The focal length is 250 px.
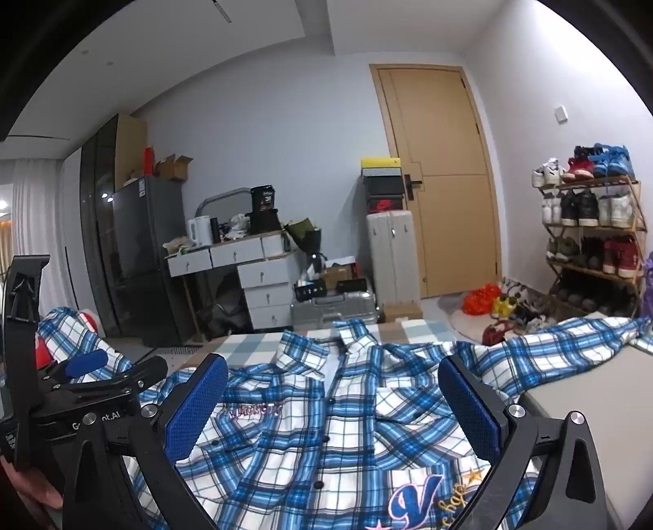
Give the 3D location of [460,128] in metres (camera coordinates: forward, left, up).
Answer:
(1.641, -1.056, 1.287)

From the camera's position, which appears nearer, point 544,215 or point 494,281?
point 544,215

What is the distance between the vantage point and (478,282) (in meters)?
1.96

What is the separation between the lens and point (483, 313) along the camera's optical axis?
4.722 feet

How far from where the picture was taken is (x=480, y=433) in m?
0.07

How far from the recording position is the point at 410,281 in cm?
143.8

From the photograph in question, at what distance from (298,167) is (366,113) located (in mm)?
697

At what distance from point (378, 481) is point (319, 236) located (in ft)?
5.08

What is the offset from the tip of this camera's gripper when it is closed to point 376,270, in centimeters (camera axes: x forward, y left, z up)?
(131.0, -23.6, 9.9)

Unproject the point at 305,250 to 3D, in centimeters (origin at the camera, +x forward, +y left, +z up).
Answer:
(167.0, 19.1, 20.9)

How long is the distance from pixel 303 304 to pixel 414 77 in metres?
2.05

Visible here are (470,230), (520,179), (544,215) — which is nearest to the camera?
(544,215)

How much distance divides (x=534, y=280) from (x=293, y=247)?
1.83 metres

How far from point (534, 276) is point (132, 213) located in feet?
10.09

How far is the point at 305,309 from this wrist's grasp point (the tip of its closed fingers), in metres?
1.17

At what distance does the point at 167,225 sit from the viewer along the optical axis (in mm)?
1661

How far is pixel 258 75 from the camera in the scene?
157.9 cm

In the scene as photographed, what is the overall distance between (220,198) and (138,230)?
72.4 centimetres

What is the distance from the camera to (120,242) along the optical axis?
4.834ft

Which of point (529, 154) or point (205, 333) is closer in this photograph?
point (529, 154)

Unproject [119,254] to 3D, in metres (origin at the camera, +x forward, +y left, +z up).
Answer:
(1.498, 1.753, 0.223)

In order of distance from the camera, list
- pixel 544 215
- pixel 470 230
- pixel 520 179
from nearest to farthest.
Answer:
pixel 544 215
pixel 520 179
pixel 470 230

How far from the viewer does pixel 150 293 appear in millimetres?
1570

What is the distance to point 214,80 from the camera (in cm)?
158.1

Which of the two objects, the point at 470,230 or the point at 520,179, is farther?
the point at 470,230

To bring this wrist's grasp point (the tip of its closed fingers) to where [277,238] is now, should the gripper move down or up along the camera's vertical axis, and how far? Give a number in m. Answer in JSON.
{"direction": "up", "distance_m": 0.305}

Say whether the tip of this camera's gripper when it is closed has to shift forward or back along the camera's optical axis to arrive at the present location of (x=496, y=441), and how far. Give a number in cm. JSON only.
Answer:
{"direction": "back", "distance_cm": 7.4}
